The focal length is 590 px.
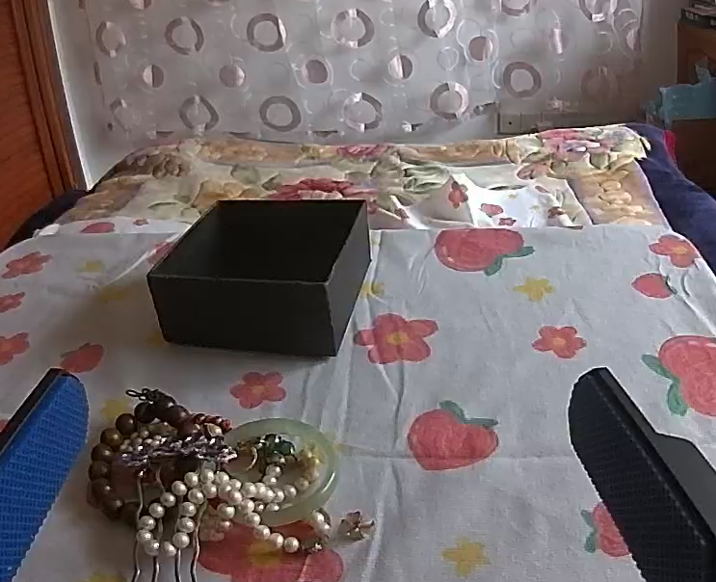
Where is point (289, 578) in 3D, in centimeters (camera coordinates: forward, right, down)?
(24.9, -2.9, 13.3)

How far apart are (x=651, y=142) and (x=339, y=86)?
1.217 metres

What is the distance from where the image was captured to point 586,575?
23.1 centimetres

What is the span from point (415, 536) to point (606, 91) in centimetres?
216.6

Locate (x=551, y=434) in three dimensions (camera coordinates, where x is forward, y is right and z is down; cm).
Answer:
(31.0, 10.6, 8.1)

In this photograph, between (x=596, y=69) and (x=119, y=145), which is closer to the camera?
(x=596, y=69)

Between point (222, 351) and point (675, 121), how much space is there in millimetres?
1738

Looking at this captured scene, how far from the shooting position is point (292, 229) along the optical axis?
0.474m

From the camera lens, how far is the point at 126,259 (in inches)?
20.76

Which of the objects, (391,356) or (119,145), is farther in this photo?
(119,145)

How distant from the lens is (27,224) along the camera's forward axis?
1.228 m

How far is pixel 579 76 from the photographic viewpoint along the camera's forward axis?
2011 mm

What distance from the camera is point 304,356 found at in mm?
391

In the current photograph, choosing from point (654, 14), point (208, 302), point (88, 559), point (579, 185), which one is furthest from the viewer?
point (654, 14)

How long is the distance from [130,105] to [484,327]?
2.216 meters

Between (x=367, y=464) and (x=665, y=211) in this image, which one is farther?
(x=665, y=211)

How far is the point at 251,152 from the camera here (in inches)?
59.80

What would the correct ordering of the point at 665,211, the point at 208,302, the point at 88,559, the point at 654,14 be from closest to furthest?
the point at 88,559, the point at 208,302, the point at 665,211, the point at 654,14

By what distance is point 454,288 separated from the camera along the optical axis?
0.444m

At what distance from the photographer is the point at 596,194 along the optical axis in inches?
45.58

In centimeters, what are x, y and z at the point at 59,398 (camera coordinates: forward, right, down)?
(9.8, -5.4, 2.1)

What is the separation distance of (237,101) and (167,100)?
0.973ft

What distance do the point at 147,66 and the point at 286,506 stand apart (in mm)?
2242
